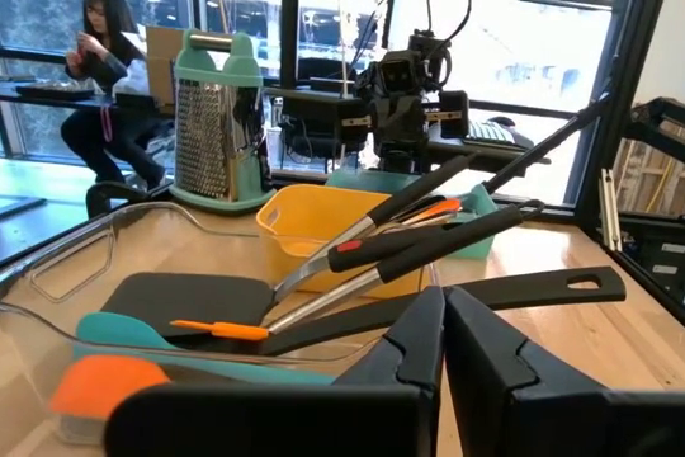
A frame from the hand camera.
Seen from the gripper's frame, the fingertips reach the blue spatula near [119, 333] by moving 198 millimetres to the left, 99 millimetres down and 134 millimetres forward.
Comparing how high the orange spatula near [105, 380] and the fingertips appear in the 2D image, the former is lower.
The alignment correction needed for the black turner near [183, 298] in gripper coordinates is 187 millimetres to the left and 106 millimetres down.
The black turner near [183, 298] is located 289 millimetres from the end effector's fingertips.
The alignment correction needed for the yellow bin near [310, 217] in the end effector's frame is 130 millimetres to the left and 107 millimetres down.
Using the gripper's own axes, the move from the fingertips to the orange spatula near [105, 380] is 197 millimetres to the left, 119 millimetres down and 112 millimetres forward.
